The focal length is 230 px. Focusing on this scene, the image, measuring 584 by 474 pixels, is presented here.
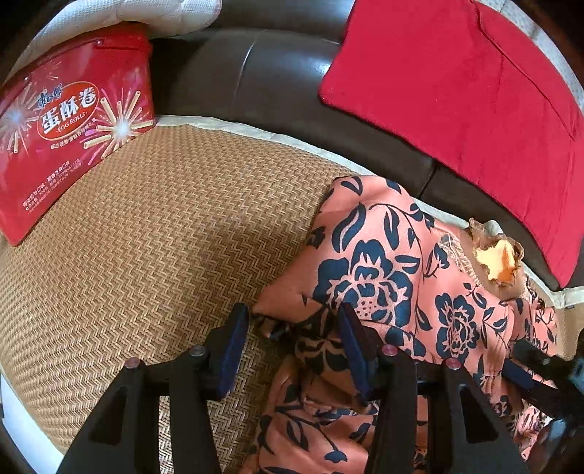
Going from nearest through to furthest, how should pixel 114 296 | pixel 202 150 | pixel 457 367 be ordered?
pixel 457 367, pixel 114 296, pixel 202 150

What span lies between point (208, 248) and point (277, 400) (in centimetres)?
13.1

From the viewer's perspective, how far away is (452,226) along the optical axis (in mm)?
262

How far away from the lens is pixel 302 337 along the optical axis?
12.7 cm

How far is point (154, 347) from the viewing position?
0.129m

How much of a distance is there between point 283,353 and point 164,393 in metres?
0.095

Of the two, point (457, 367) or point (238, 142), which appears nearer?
point (457, 367)

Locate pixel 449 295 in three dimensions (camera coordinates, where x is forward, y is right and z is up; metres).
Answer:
(0.187, 0.158, -0.046)

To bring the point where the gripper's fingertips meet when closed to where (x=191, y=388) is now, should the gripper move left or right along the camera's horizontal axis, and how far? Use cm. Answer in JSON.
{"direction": "left", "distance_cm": 3.3}

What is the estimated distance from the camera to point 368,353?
0.076 meters

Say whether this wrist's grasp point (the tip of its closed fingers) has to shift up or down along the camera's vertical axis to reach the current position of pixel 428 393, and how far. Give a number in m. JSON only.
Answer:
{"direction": "down", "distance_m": 0.022}

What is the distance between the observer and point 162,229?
18.3cm

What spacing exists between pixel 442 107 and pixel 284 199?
335 millimetres

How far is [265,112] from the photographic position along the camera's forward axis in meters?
0.327

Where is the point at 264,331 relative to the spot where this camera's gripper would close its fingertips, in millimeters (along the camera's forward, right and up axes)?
(14, -20, -20)

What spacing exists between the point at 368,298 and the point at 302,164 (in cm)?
19.2

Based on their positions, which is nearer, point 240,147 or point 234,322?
point 234,322

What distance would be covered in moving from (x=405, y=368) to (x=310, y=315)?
6.8cm

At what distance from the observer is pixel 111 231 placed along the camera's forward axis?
6.75 inches

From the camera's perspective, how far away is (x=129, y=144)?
25.5cm

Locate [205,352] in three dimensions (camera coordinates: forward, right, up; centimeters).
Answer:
(7.4, -3.3, -3.8)

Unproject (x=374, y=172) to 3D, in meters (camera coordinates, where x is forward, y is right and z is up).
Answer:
(0.368, 0.144, 0.140)

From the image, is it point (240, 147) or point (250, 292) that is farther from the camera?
point (240, 147)

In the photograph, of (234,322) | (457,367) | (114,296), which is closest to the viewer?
(457,367)

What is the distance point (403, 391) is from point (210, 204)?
0.212 metres

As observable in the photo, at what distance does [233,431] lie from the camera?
110mm

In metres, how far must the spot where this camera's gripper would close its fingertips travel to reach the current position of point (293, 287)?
0.013
